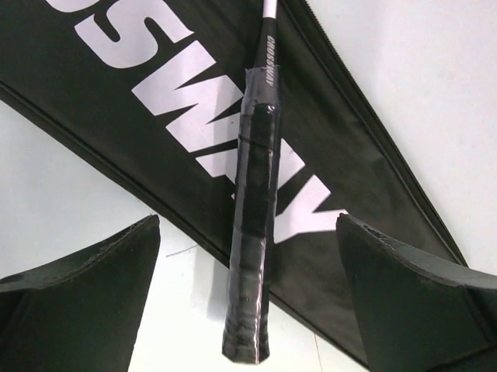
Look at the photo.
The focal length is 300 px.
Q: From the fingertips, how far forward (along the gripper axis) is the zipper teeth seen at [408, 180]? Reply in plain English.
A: Ignoring sideways offset, the zipper teeth seen at [408, 180] is ahead of the fingertips along the approach axis by 0.050 metres.
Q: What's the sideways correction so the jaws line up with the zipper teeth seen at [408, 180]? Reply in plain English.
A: The arm's lateral step to align the jaws with the zipper teeth seen at [408, 180] is 0.106 metres to the right.
